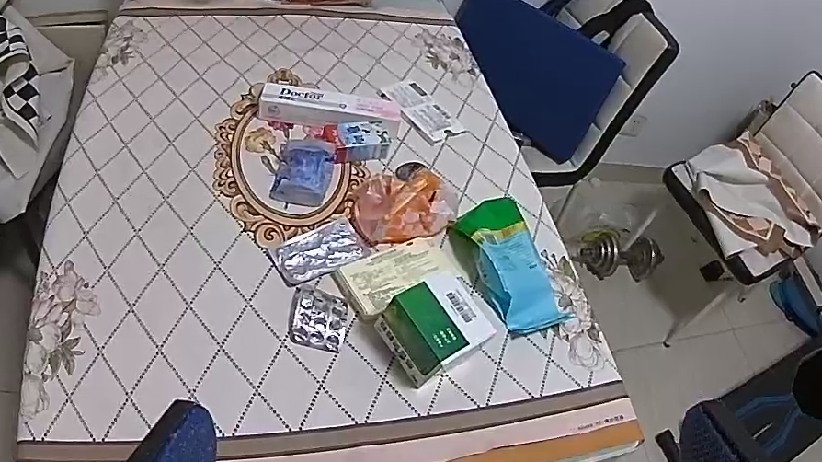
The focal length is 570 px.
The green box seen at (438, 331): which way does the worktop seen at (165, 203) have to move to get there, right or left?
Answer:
right
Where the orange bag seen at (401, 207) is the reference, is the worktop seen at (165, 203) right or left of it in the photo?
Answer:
left
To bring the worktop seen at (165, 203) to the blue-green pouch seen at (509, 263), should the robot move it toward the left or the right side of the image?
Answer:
right
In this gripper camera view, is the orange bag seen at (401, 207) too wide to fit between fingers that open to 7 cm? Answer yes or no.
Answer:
yes
